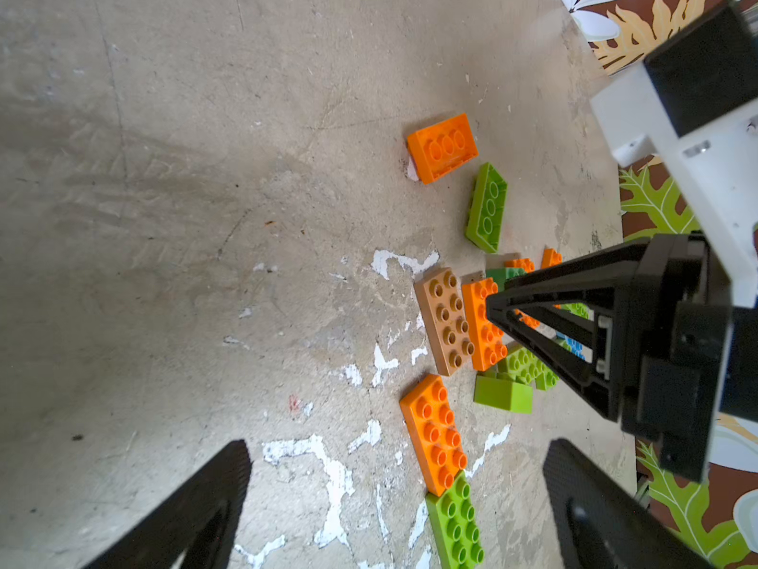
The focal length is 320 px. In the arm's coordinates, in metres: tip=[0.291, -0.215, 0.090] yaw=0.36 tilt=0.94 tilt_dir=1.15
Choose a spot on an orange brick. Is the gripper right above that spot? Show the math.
Orange brick: pixel (436, 444)
Going straight down, the gripper lands at: (287, 409)
Error right in the image ~ 0.097 m
Error up in the image ~ -0.034 m
Image right, in the arm's axes = (cos(yaw), sin(yaw)) = (cos(0.36), sin(0.36)) = (0.936, 0.352)
Image up, in the arm's axes = (-sin(yaw), cos(yaw)) = (-0.352, 0.936)
Move = error right * image right + error up * image up = 0.097 * (0.936, 0.352) + (-0.034) * (-0.352, 0.936) = (0.103, 0.002) m
Goal = tip + move = (0.291, -0.215) + (0.103, 0.002) = (0.394, -0.213) m
Length of the move = sqrt(0.103**2 + 0.002**2) = 0.103 m
Lined up (within 0.02 m)? 0.103 >= 0.02, so no
